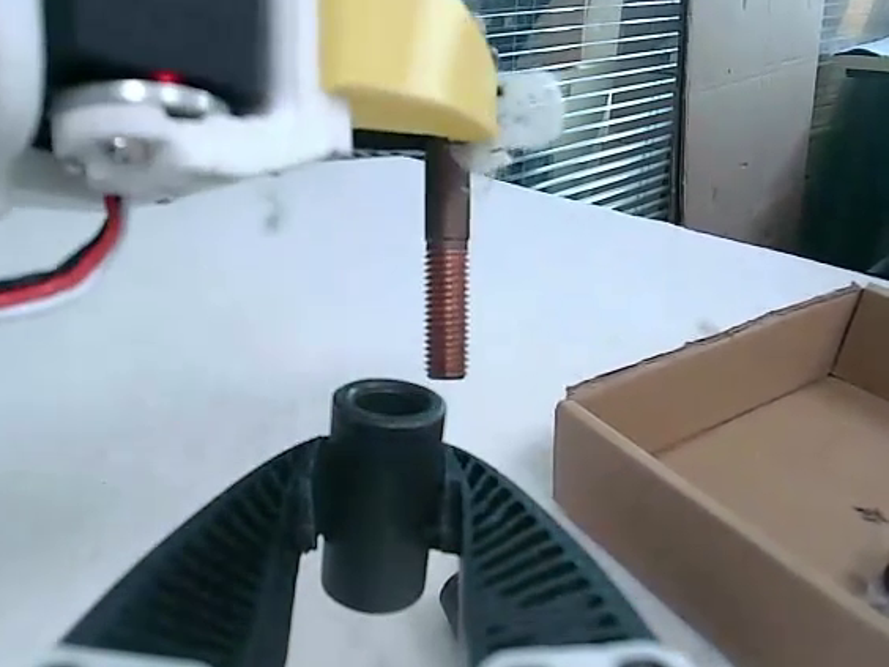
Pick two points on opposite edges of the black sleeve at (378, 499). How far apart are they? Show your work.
Actual size: about 4.1 cm
Opposite edges: (369, 613), (388, 378)
Apparent size = sqrt((388 - 369)^2 + (613 - 378)^2) = 236 px
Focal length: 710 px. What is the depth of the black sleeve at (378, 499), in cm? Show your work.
Distance from the camera = focal length * actual size / apparent size = 710 * 4.1 / 236 = 12.3 cm
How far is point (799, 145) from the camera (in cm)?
139.1
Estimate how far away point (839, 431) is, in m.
0.259
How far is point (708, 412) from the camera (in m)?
0.262
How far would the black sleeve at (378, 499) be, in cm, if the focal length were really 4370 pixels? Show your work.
Distance from the camera = focal length * actual size / apparent size = 4370 * 4.1 / 236 = 75.9 cm
